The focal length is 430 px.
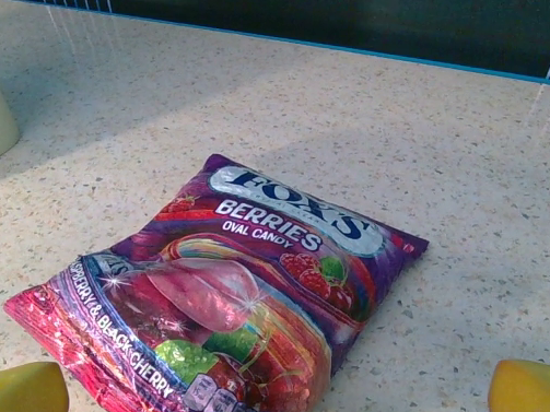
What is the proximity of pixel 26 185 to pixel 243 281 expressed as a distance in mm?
193

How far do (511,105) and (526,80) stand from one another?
0.237 feet

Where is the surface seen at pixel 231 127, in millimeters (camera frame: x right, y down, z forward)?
(-33, -59, 324)

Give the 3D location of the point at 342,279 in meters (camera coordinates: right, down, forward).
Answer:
(0.028, 0.031, 0.178)

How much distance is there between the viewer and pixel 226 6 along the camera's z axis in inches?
19.19

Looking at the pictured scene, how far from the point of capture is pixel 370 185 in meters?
0.272

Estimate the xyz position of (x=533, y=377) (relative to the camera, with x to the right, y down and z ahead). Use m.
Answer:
(0.048, 0.032, 0.078)

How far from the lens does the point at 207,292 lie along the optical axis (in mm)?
159

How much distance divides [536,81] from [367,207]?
256 millimetres

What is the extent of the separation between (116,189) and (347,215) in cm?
15.0

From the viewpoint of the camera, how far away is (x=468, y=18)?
1.310 ft

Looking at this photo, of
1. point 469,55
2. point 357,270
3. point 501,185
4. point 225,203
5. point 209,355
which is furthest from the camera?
point 469,55

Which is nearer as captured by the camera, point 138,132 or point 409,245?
point 409,245

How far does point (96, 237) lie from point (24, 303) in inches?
3.04

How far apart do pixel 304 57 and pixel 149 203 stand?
0.231 metres

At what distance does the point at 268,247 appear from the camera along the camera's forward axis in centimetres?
18.0

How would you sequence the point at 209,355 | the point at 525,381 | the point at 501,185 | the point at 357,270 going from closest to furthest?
the point at 525,381 < the point at 209,355 < the point at 357,270 < the point at 501,185

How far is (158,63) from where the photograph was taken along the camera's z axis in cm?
40.8

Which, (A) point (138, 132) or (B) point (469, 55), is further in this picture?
(B) point (469, 55)

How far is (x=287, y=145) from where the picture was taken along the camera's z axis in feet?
1.001

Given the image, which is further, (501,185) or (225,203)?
(501,185)

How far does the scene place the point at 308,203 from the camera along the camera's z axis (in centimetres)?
21.3

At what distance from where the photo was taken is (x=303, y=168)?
0.285 metres
